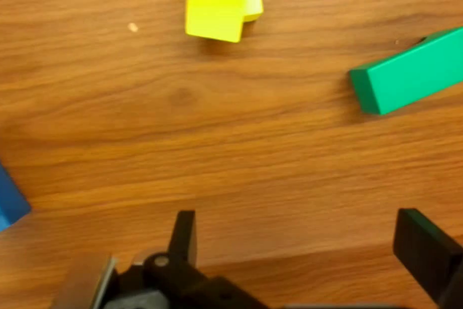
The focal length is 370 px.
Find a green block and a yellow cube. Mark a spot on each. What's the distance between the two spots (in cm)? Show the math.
Green block: at (394, 81), depth ≈ 21.4 cm
Yellow cube: at (214, 15), depth ≈ 20.0 cm
Difference across the image ≈ 10.9 cm
Depth difference = 21.4 - 20.0 = 1.4 cm
Distance = sqrt(difference across the image^2 + depth difference^2) = sqrt(10.9^2 + 1.4^2) = 11.0 cm
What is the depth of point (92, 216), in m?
0.263
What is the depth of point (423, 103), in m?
0.250
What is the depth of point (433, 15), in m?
0.237
